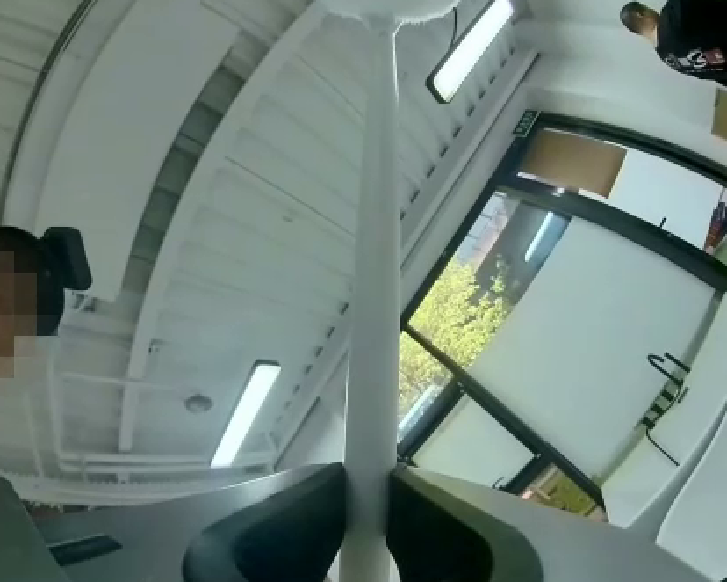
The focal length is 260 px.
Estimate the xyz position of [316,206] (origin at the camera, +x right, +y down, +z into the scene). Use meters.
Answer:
(-0.398, -0.729, 2.244)

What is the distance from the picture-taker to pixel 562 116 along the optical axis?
2437 mm

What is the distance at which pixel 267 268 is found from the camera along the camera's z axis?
2.204m

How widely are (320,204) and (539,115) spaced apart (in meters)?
2.913

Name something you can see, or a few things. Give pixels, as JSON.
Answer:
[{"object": "handle", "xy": [374, 315]}]

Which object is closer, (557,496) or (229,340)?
(557,496)

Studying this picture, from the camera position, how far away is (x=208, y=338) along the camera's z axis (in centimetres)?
212.6

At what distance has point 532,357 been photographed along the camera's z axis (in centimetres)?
199.9

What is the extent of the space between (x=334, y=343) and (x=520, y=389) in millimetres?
1902

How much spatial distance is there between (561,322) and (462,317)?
3.030 feet

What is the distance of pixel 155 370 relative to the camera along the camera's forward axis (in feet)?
6.260

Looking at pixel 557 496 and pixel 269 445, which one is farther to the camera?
pixel 269 445

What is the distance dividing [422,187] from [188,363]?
2929 mm

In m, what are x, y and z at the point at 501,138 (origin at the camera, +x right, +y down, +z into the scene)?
(1.566, -1.791, 2.689)

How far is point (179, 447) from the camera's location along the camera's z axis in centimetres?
233.4

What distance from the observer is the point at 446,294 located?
2.775 meters

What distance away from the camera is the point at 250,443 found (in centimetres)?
271.4
